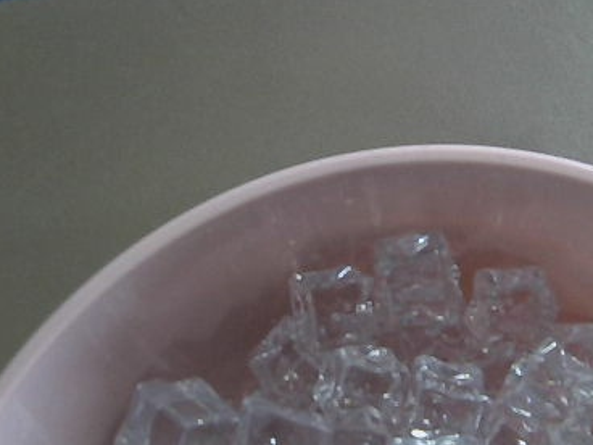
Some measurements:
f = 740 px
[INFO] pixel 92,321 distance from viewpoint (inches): 5.8
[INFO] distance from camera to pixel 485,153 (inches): 5.7
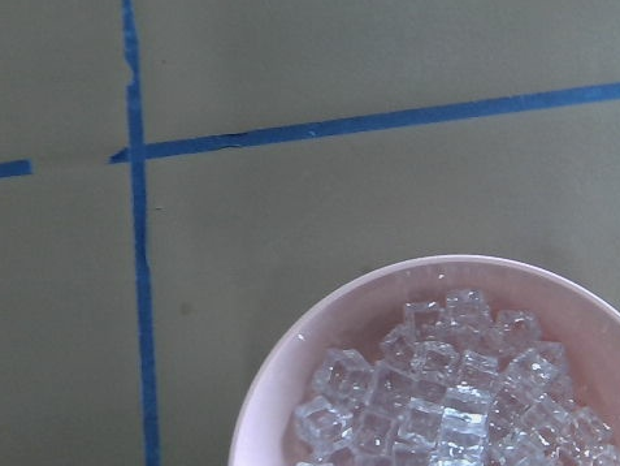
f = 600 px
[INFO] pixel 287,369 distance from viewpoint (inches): 11.2
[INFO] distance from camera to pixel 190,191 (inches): 15.2
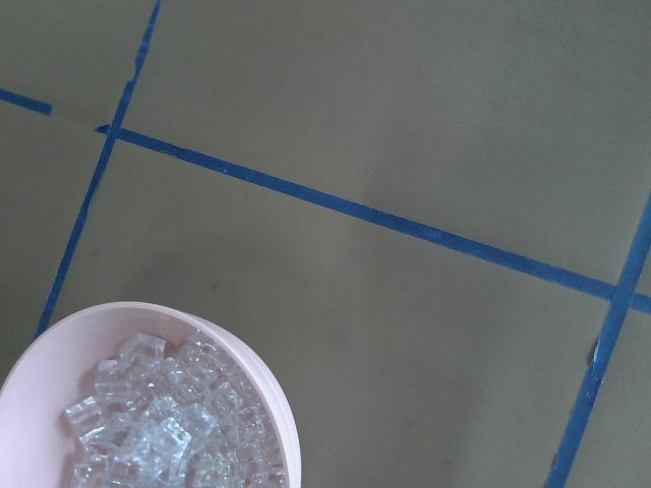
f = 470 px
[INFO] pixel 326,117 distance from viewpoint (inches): 13.9
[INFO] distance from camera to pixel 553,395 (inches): 11.7
